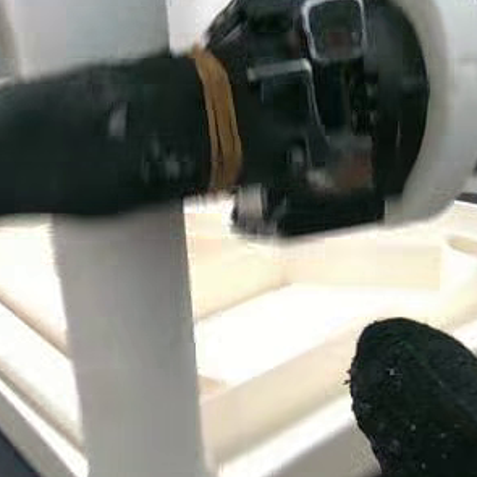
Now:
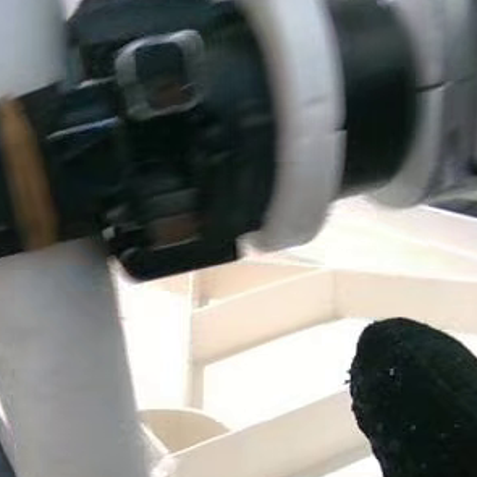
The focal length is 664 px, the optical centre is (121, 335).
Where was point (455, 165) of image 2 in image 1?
moved
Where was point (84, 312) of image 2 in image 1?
moved
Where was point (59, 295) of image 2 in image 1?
moved
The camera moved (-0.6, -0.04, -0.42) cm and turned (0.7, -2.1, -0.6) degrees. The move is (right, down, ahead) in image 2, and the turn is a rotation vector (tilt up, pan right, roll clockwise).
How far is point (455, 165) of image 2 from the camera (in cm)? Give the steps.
Match in image 1: it moved, so can't triangulate
Depth ≈ 14.3 cm
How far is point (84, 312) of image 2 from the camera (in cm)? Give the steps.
Match in image 1: it moved, so can't triangulate
Depth ≈ 14.6 cm
